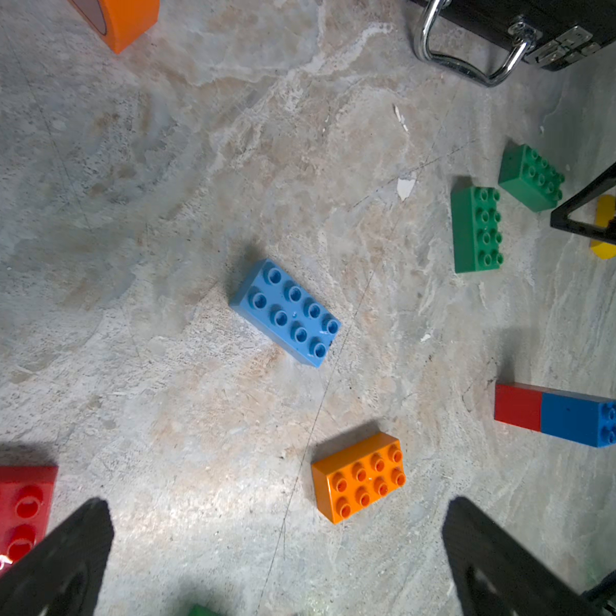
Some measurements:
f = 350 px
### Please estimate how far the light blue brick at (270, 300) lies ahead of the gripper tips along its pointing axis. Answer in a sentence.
The fingertips would draw even with the light blue brick at (270, 300) after a forward move of 11.7cm.

